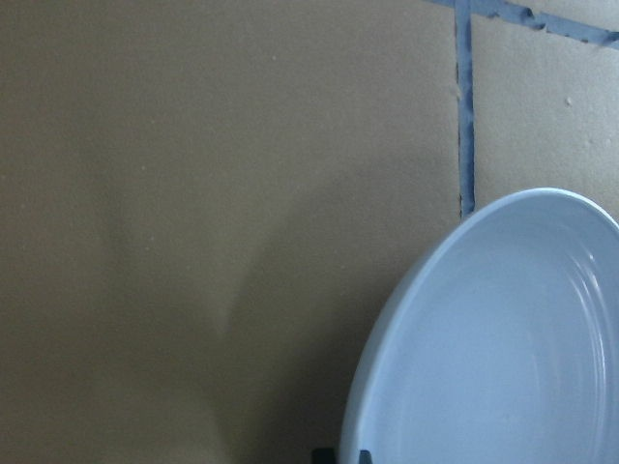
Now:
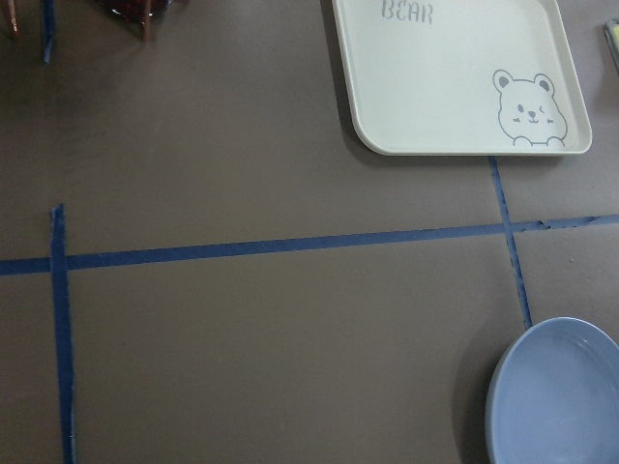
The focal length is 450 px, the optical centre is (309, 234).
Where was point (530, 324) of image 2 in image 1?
[472, 205]
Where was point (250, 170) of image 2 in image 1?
out of view
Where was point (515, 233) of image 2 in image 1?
[475, 16]
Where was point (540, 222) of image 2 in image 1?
[527, 12]
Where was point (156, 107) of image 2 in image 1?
out of view
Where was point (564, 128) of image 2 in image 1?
out of view
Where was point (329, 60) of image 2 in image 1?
out of view
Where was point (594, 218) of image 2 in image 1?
[616, 38]
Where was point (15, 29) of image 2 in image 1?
out of view
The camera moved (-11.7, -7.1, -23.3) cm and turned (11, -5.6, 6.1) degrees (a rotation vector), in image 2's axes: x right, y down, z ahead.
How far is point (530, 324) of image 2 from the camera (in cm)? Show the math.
Same point in image 1: (472, 205)
Lens distortion: small
Corrected for the turn = (472, 205) rotated by (-11, 5.6, -6.1) degrees = (525, 272)
Shift in y = 272 − 324 = -52 px
Pixels from centre = 272 − 234 = 38 px
Depth = (focal length × move down − pixels from centre × move ahead) ÷ shift = (450 × (-7.1) − 38 × (-23.3)) ÷ (-52) = (-3195 − (-885.4)) ÷ (-52) = -2309.6 ÷ (-52) = 44.4 cm
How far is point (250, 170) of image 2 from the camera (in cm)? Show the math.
Same point in image 1: out of view, so can't triangulate
Depth by eye ≈ 36.3 cm
